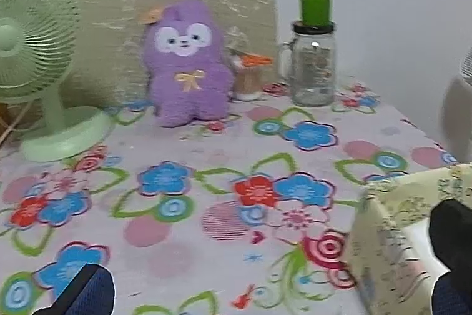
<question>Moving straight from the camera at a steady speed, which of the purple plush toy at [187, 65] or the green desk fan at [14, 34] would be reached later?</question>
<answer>The purple plush toy.</answer>
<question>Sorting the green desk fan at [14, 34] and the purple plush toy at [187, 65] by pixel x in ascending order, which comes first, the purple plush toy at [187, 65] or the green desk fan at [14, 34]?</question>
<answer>The green desk fan.</answer>
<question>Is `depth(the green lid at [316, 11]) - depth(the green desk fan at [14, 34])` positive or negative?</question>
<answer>Positive.</answer>
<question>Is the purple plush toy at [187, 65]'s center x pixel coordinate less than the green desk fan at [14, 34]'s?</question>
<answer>No.</answer>
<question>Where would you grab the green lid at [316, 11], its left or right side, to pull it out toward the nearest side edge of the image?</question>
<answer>Right.</answer>
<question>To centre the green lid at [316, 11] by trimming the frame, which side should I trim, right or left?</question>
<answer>Left.</answer>
